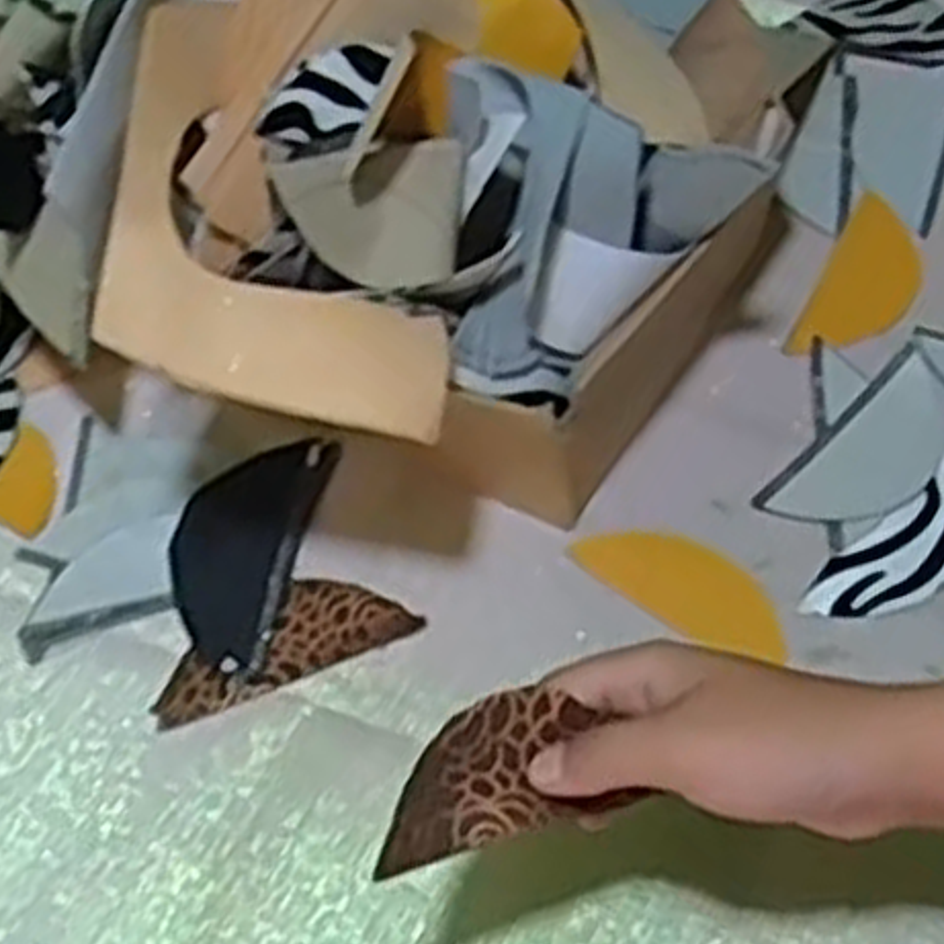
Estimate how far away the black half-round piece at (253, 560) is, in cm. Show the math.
Edge pixels: (307, 439), (220, 673)
Actual span ≈ 10.7 cm
Span in pixels = sqrt((307 - 220)^2 + (673 - 439)^2) = 250 px
Focal length ≈ 1480 px
Depth = focal length * actual span / span in pixels = 1480 * 10.7 / 250 = 63.3 cm
